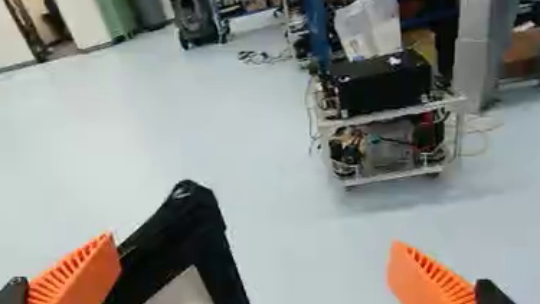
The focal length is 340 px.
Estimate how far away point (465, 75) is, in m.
1.769
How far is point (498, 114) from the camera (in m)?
1.718
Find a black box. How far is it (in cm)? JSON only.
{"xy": [392, 82], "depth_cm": 119.4}
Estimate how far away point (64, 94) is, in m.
4.141
